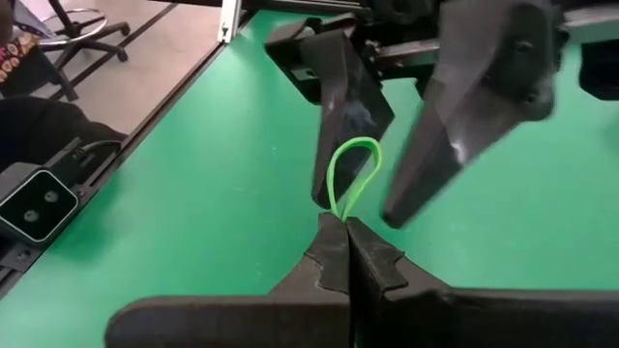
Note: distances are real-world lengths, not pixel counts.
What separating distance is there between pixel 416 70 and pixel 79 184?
292 mm

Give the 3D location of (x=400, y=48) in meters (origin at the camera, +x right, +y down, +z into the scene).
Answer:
(0.041, -0.060, 0.148)

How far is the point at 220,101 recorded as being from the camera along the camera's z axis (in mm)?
353

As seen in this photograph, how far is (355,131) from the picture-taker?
14.3 centimetres

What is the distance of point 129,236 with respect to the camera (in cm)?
24.5

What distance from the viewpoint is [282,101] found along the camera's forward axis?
13.82 inches

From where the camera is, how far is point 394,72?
0.163 m

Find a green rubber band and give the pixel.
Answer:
(350, 174)

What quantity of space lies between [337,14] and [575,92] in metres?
0.325

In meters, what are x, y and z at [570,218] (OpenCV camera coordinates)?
(0.206, 0.035, 0.249)

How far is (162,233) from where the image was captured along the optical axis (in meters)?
0.246

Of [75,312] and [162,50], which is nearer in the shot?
[75,312]

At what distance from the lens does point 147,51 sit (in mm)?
1543

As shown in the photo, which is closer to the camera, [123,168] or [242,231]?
[242,231]

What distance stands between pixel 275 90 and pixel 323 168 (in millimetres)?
260

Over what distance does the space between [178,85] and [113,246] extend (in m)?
0.198

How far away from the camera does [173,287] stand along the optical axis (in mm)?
218

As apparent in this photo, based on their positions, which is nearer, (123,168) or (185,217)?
(185,217)
